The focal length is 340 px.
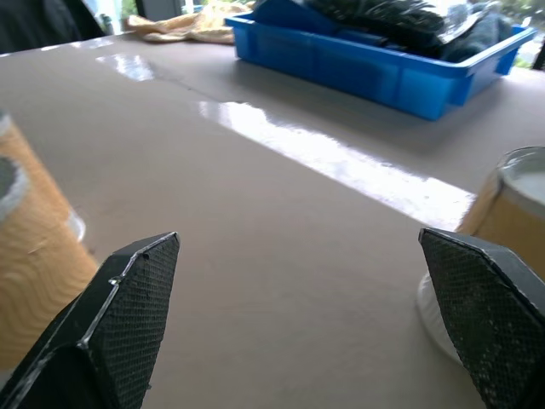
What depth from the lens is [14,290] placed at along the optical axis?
5.06 inches

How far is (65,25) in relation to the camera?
3.303 ft

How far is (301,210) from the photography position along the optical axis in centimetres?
23.5

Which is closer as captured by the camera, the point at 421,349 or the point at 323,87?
the point at 421,349

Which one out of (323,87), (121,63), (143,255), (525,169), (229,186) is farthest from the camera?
(121,63)

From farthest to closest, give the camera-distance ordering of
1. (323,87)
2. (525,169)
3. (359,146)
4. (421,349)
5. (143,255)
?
(323,87), (359,146), (421,349), (525,169), (143,255)

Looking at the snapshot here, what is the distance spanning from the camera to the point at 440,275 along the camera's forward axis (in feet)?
0.293

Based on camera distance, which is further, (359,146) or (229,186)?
(359,146)

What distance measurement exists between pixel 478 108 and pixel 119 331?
0.430 m

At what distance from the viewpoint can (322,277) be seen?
0.188 metres

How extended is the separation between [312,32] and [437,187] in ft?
0.905

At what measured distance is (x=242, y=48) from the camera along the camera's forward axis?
514mm

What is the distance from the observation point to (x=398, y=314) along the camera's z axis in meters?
0.166

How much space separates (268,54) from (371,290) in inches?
15.66

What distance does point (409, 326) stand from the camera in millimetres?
161

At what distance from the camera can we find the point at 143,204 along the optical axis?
0.802 feet

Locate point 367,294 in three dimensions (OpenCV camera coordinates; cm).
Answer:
(5.3, 4.8, 17.7)

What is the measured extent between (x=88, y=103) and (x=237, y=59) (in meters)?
0.246

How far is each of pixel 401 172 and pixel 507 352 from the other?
22.6 cm

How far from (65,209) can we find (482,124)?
383 millimetres

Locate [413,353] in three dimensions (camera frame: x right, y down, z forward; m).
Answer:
(0.066, 0.067, 0.150)

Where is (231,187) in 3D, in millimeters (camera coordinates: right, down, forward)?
(-28, -14, 261)

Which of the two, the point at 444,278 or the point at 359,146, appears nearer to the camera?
the point at 444,278
